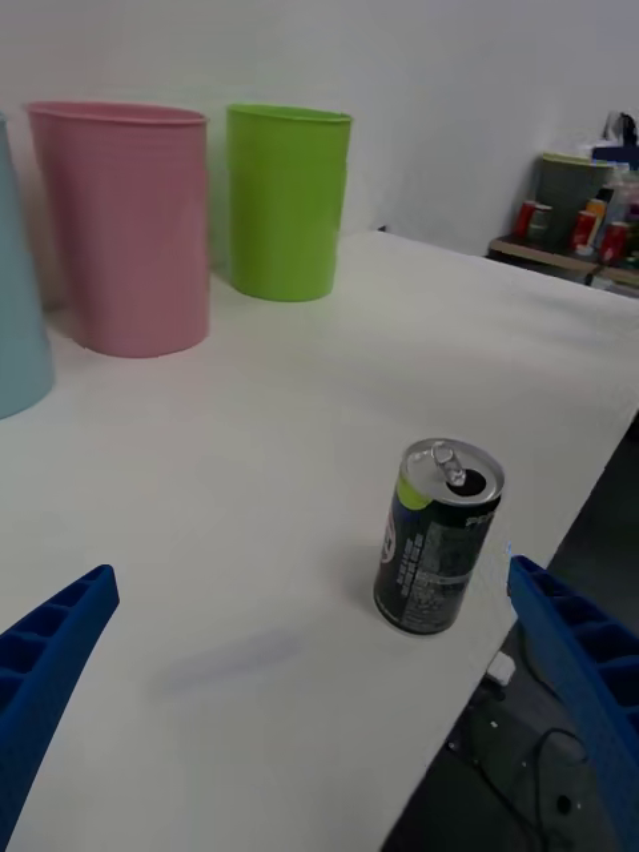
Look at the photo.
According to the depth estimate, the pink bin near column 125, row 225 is 48.0 centimeters from the camera.
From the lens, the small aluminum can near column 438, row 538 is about 25.5 centimeters away.
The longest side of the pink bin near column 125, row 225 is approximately 26.5 centimeters.
